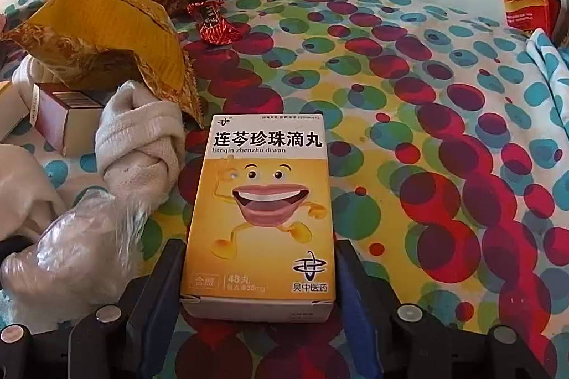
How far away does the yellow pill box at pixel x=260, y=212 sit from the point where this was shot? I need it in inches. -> I'd say 4.7 inches.
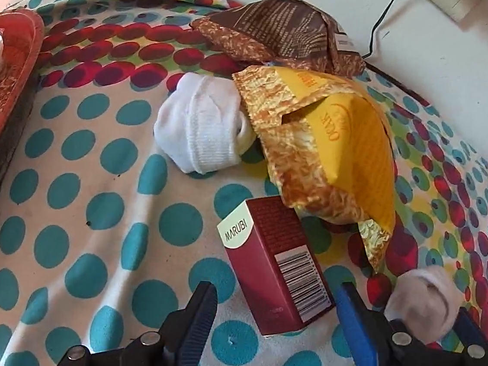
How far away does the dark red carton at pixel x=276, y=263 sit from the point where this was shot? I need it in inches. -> I'd say 4.4 inches.
